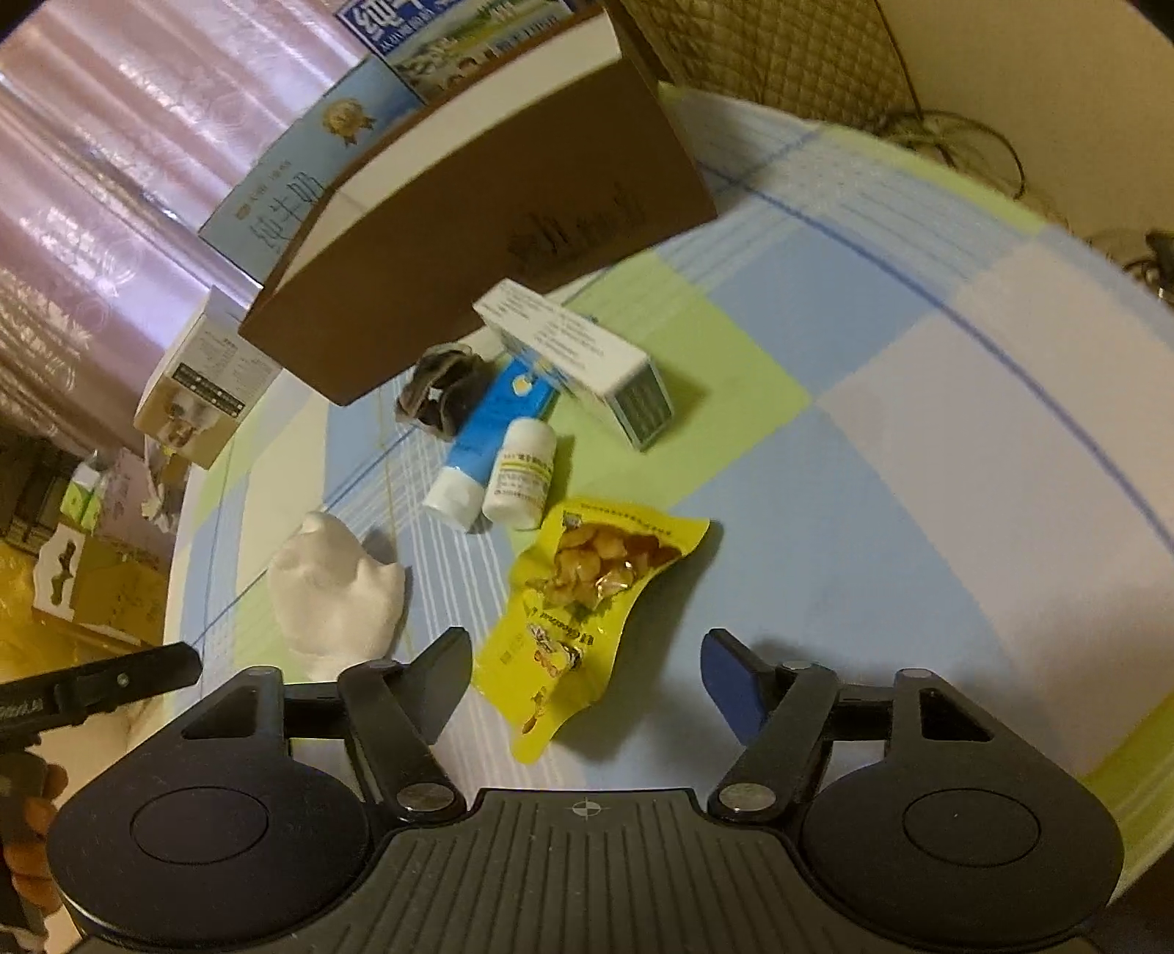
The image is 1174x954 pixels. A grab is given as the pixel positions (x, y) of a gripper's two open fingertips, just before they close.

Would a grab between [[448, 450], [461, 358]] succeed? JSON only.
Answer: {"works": true}

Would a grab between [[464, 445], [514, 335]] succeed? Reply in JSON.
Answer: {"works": false, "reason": "slips"}

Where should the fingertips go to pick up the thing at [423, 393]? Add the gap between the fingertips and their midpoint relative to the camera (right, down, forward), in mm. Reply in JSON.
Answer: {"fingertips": [[430, 454], [475, 349]], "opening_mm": 77, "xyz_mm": [-81, -65, 323]}

